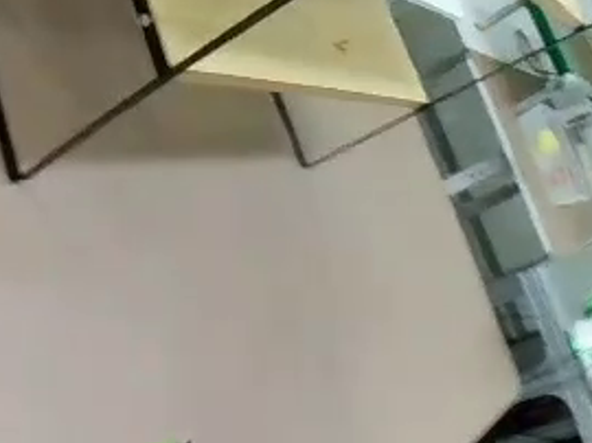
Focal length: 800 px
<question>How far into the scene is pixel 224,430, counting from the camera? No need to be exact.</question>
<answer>62 centimetres</answer>
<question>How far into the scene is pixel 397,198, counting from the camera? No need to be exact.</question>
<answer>105 centimetres</answer>
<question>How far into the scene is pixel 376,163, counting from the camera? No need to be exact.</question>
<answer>102 centimetres</answer>
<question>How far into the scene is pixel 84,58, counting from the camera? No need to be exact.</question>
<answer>65 centimetres</answer>
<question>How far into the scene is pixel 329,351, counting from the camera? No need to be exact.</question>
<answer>78 centimetres</answer>
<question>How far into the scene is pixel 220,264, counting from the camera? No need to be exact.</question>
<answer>69 centimetres</answer>
